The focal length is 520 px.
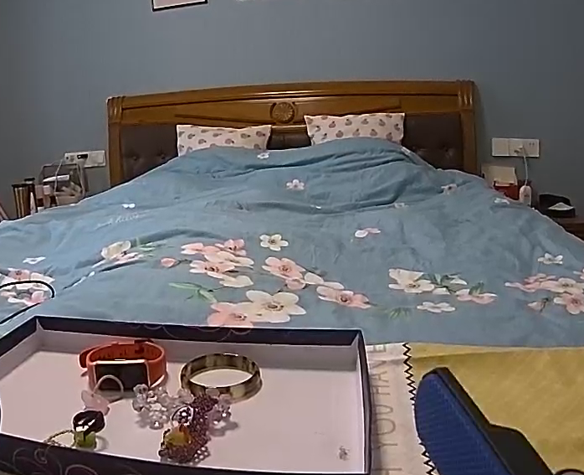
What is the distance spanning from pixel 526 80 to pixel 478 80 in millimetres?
256

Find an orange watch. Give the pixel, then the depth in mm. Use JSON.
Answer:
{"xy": [123, 363], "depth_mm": 365}

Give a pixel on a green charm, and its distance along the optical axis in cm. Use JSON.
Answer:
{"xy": [87, 424], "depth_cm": 31.5}

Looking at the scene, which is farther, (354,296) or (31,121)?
(31,121)

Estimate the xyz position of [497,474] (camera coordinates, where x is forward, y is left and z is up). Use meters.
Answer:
(0.078, -0.037, -0.040)

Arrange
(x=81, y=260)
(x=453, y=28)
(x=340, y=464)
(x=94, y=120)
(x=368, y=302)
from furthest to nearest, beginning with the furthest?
(x=94, y=120)
(x=453, y=28)
(x=81, y=260)
(x=368, y=302)
(x=340, y=464)

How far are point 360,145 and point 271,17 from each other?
2.690ft

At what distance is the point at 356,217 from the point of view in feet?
4.772

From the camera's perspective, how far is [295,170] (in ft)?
6.678

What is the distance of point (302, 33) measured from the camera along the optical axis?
92.50 inches

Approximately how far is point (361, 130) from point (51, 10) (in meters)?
1.843

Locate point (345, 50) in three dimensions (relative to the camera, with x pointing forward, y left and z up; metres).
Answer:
(2.345, -0.275, 0.884)

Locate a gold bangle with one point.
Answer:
[221, 378]

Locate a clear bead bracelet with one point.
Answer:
(156, 400)

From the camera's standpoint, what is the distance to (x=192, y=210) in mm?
1268

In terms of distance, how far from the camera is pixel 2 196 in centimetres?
273.8

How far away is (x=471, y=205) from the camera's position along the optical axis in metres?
1.505

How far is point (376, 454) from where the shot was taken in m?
0.300

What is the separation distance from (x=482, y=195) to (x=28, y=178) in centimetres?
240.6

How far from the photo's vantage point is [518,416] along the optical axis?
0.326 metres

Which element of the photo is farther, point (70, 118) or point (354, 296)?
point (70, 118)
